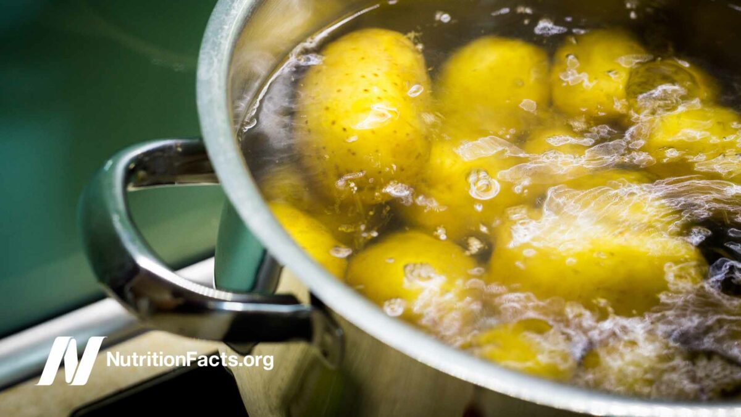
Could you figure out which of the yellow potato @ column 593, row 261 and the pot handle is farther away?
the yellow potato
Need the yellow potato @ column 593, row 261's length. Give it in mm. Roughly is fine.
79 millimetres
